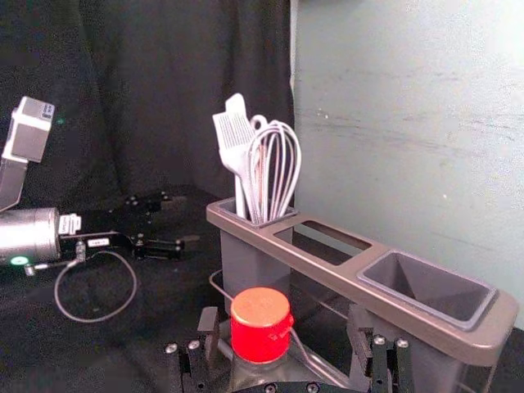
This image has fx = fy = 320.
Q: In the real world, how wide is the red cap? [centimeters] Digits only.
A: 2.9
